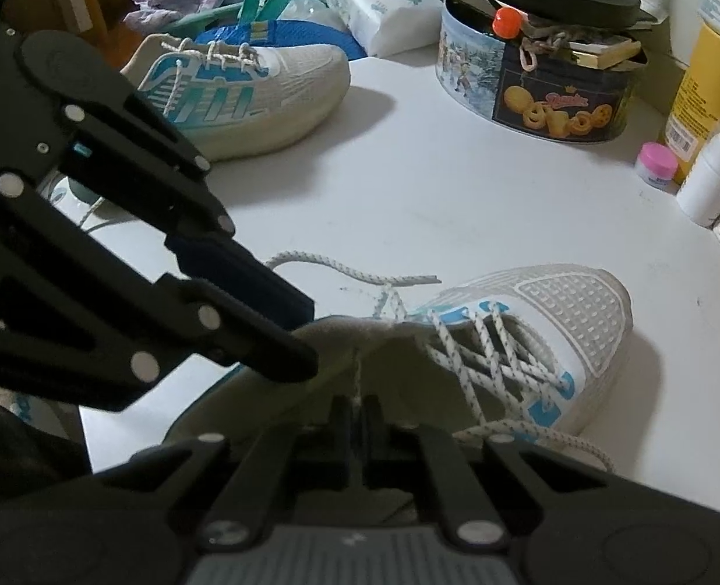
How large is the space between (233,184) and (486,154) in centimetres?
21.9

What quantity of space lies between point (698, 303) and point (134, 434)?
0.413 metres

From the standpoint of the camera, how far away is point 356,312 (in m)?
0.272

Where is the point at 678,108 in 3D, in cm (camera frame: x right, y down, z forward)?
(30.7, -17.9, 30.8)

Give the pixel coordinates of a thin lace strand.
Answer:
(356, 371)

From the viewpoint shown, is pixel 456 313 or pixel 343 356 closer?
pixel 343 356

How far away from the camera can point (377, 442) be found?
3.93 inches

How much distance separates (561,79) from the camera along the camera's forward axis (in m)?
0.315

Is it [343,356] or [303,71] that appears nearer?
[343,356]

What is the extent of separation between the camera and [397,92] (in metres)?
0.415

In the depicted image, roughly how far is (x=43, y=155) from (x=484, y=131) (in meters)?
0.370

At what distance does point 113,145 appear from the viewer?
11.0 cm

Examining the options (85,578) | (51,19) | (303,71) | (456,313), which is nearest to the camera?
(85,578)

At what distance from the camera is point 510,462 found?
7.6cm

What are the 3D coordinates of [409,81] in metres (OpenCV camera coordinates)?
(0.053, -0.227, 0.428)

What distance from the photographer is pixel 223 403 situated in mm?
140

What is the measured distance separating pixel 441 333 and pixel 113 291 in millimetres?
112

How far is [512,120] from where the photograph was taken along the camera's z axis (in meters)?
0.371
